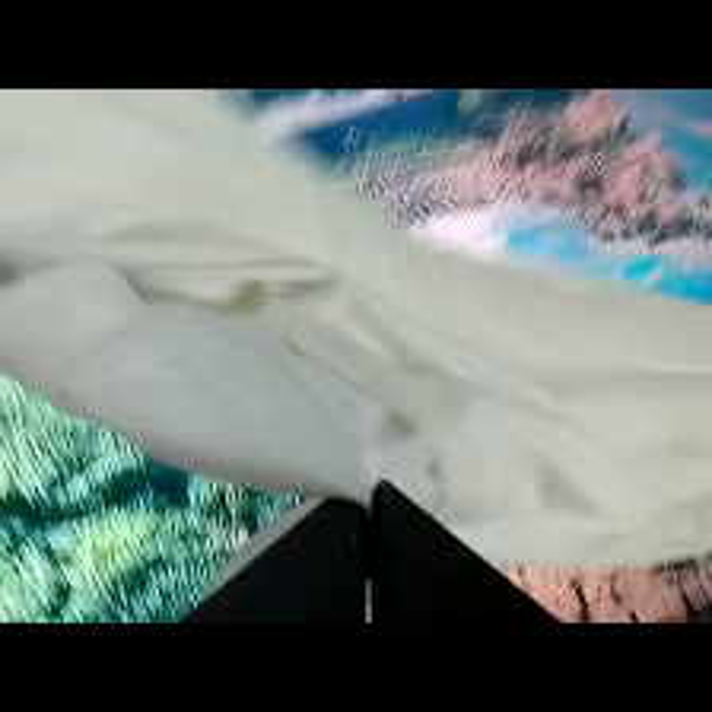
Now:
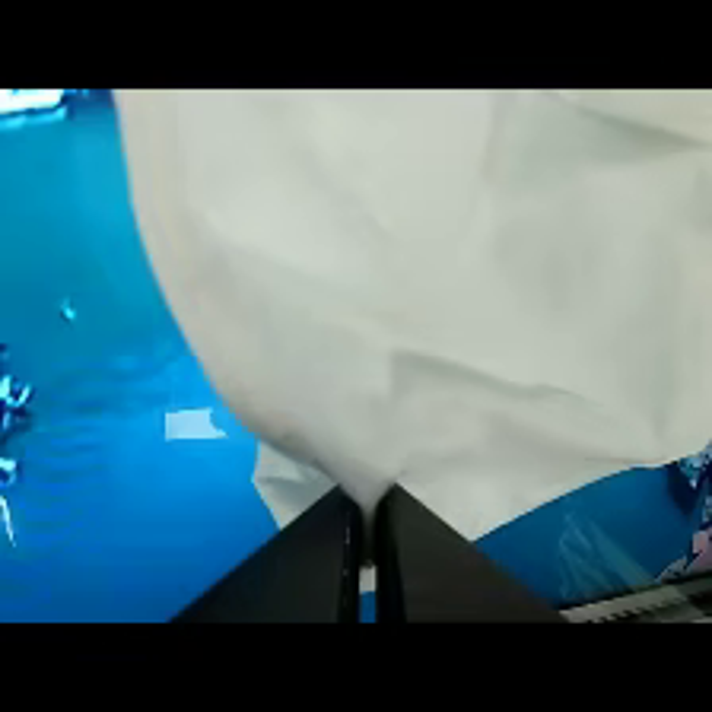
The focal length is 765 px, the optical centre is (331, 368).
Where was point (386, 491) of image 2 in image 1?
on the gripper
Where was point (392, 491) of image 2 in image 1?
on the gripper
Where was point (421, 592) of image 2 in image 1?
on the gripper
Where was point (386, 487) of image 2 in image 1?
on the gripper
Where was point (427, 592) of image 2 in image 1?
on the gripper
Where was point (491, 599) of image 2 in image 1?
on the gripper
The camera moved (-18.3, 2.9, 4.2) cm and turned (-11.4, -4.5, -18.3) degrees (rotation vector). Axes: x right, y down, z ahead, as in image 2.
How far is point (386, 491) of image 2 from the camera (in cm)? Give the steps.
Match in image 1: it moves with the camera, so can't triangulate
Depth: about 15.2 cm
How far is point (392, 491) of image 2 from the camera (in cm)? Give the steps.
Match in image 1: it moves with the camera, so can't triangulate
Depth: about 15.1 cm
